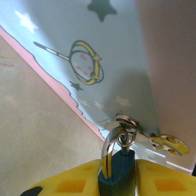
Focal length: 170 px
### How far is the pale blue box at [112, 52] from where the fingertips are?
6.8 cm

